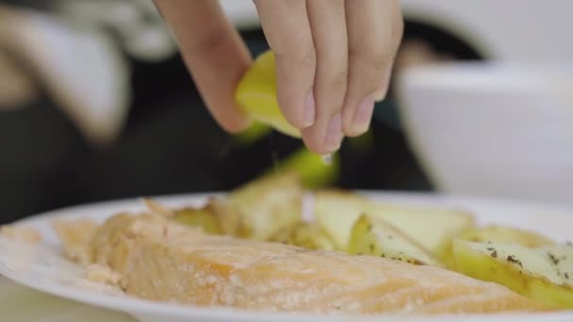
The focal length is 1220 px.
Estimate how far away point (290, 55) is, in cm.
39.8
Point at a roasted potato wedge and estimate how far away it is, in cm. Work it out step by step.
Position in the image: (397, 216)
Opposite edges: (316, 210), (472, 225)
Span in the image = sqrt((472 - 316)^2 + (225 - 210)^2) = 157 px
Actual span: about 6.9 cm
Distance = focal length * actual span / span in the image = 1220 * 6.9 / 157 = 53.6 cm
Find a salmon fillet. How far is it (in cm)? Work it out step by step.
Position in the image: (282, 275)
Opposite edges: (93, 252), (546, 309)
Span in the image = sqrt((546 - 93)^2 + (309 - 252)^2) = 457 px
Actual span: about 14.3 cm
Distance = focal length * actual span / span in the image = 1220 * 14.3 / 457 = 38.2 cm
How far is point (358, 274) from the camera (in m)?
0.379
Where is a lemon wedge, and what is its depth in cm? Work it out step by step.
Position in the image: (263, 95)
Opposite edges: (252, 64), (283, 133)
Span in the image = sqrt((283 - 252)^2 + (133 - 64)^2) = 76 px
Actual span: about 2.9 cm
Distance = focal length * actual span / span in the image = 1220 * 2.9 / 76 = 46.6 cm
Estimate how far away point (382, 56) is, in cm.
41.0
